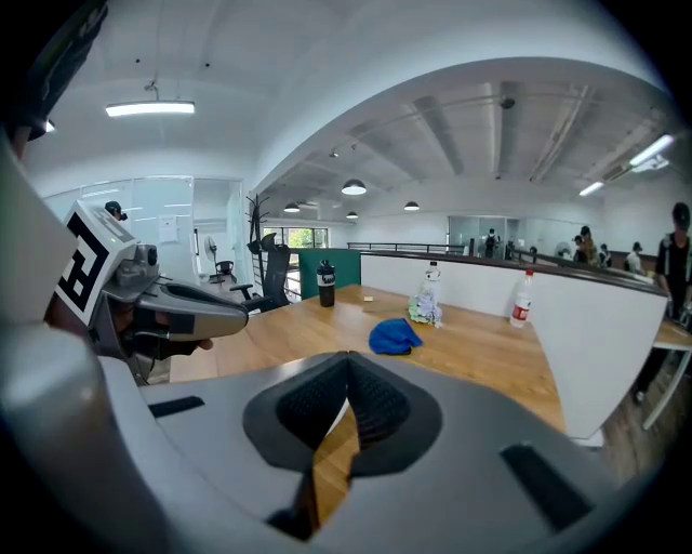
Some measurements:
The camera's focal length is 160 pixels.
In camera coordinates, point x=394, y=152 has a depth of 348 centimeters.
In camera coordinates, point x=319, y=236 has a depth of 652 centimeters.
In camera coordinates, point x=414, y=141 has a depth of 296 centimeters.
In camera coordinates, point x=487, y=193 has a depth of 367 centimeters.
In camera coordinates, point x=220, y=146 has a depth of 202 centimeters.
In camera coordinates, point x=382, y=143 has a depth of 315 centimeters.
